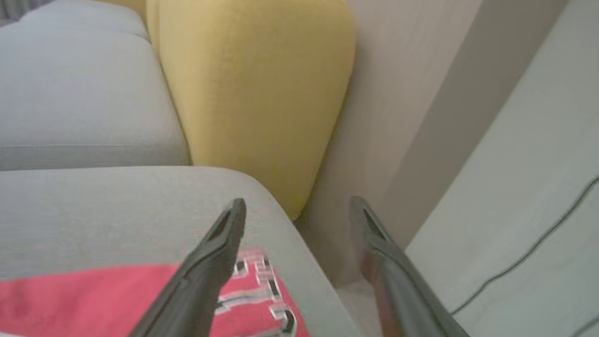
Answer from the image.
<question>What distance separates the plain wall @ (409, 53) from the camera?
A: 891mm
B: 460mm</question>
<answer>B</answer>
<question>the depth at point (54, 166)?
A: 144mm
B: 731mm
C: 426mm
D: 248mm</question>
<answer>C</answer>
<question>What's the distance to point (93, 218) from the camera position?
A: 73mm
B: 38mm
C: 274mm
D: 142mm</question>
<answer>C</answer>
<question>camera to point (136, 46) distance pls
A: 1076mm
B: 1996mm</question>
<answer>A</answer>
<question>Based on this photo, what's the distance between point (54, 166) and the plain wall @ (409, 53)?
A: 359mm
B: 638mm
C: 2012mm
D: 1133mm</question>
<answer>B</answer>
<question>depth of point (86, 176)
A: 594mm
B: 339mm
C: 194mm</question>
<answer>B</answer>
